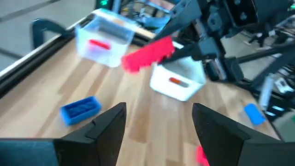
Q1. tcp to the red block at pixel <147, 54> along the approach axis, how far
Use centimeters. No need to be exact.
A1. 11

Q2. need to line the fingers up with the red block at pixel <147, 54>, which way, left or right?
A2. left

